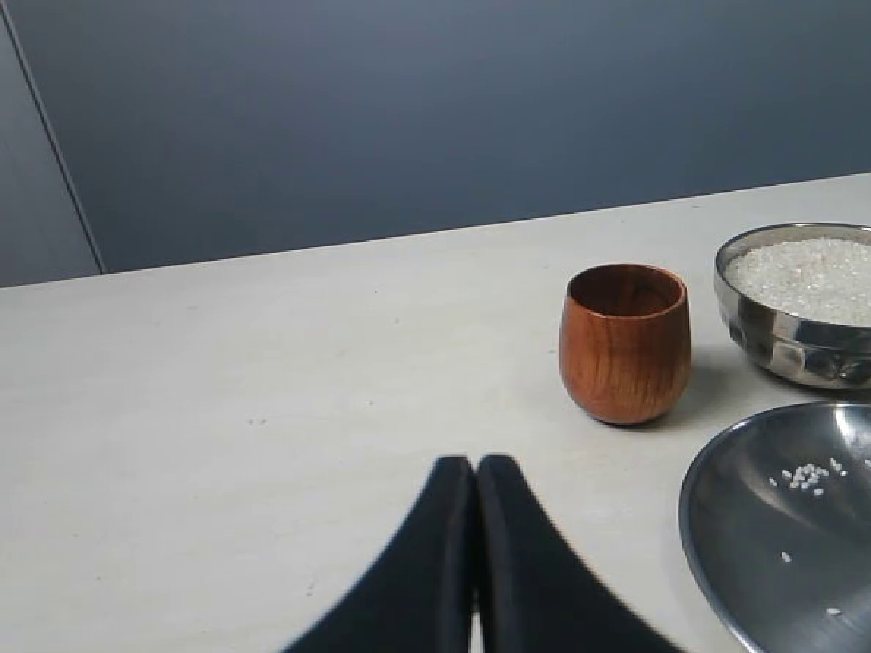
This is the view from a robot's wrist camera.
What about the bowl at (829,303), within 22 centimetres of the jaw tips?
no
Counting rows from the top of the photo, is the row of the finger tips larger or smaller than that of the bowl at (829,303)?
larger
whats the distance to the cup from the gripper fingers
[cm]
27
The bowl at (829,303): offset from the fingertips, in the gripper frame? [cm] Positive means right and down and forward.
[20, 6, 28]
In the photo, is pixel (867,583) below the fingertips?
yes
